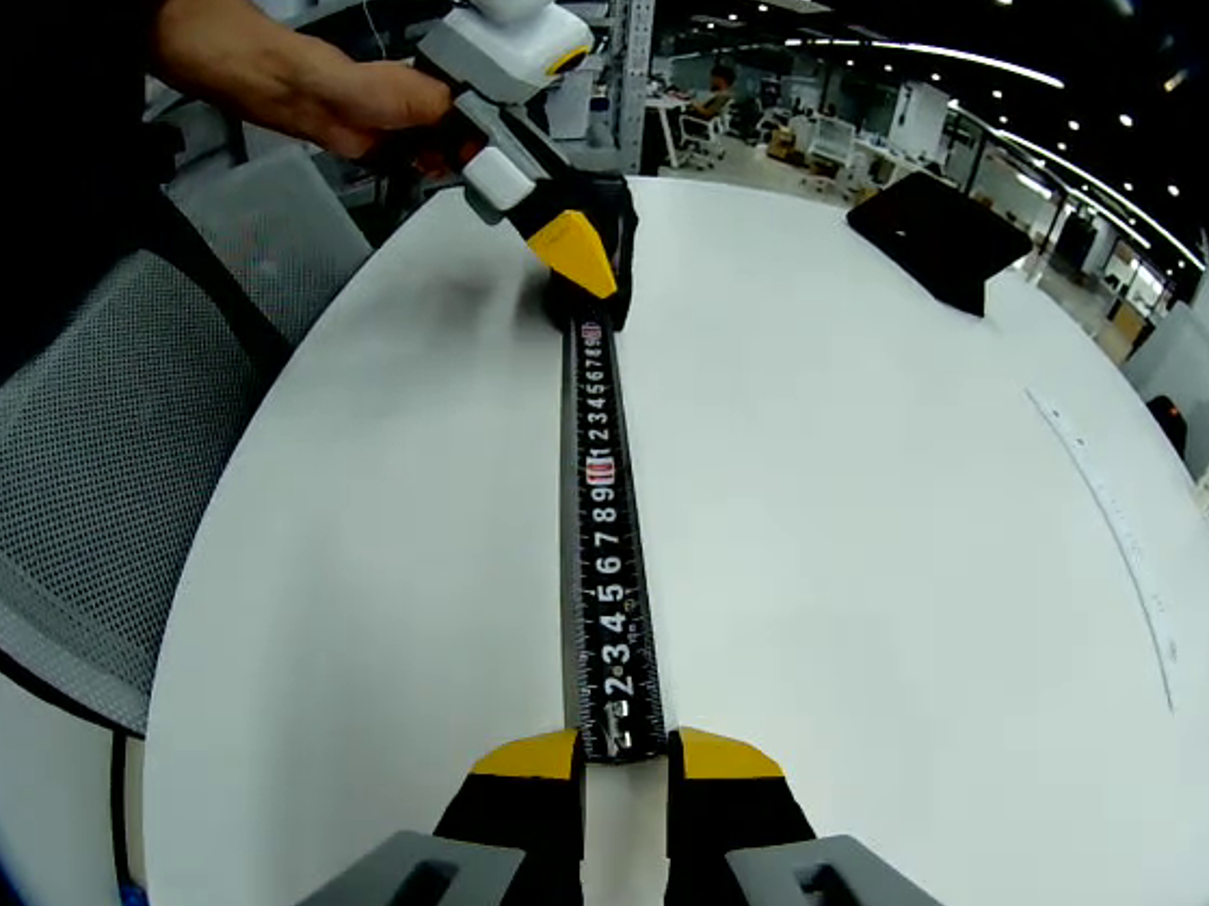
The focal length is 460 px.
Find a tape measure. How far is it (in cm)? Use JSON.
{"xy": [619, 716], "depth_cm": 11.7}
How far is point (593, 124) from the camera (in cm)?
107.9
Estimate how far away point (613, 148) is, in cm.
89.0
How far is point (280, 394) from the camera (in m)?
0.21
